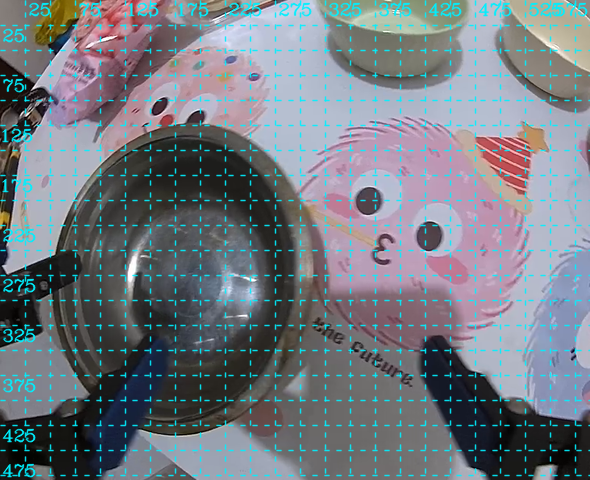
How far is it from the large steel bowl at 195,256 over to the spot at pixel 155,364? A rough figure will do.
123 millimetres
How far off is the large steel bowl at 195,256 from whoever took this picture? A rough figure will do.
216 millimetres
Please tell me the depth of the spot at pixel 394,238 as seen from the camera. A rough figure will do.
195 millimetres
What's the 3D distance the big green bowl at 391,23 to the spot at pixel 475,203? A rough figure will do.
180 millimetres
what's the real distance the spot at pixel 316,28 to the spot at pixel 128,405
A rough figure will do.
306 millimetres
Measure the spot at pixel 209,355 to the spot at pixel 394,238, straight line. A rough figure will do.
141 millimetres
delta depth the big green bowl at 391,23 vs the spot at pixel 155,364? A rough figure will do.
137 millimetres
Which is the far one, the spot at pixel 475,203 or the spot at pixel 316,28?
the spot at pixel 316,28
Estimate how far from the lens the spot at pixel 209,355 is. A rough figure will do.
197 millimetres
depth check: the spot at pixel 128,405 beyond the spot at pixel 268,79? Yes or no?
no
